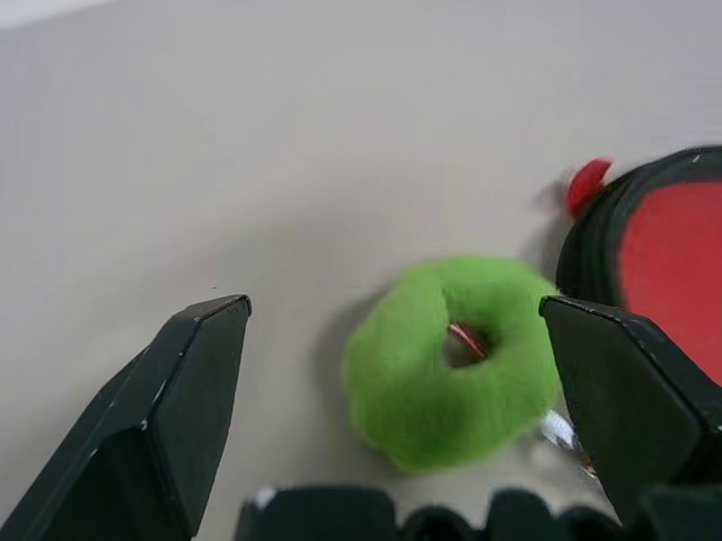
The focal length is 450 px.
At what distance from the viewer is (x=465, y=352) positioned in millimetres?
142

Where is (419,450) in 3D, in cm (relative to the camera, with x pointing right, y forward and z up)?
(1.5, 11.7, -4.7)

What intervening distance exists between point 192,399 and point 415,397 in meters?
0.07

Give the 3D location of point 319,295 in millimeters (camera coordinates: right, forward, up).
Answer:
(-14, 154, -8)

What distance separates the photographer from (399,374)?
12.2 cm

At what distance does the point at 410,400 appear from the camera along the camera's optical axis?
0.12 metres

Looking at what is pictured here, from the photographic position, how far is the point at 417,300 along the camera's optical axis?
0.13 metres

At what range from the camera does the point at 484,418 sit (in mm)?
118

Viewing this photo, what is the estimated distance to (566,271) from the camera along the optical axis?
0.535 ft

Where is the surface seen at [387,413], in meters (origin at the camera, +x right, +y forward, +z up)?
(0.007, 0.119, -0.038)

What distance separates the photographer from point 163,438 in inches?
2.38

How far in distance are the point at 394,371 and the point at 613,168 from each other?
0.15 meters

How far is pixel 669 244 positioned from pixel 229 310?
0.16 meters

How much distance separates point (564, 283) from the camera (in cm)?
16.0

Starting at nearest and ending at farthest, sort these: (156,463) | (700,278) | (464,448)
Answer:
1. (156,463)
2. (464,448)
3. (700,278)

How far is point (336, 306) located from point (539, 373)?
0.219 feet

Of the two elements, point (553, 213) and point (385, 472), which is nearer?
point (385, 472)

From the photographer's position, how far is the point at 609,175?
0.642ft

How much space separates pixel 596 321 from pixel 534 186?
0.12m

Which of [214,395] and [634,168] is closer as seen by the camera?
[214,395]

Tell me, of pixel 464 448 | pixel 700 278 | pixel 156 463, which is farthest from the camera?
pixel 700 278

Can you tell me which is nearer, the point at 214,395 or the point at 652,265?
the point at 214,395
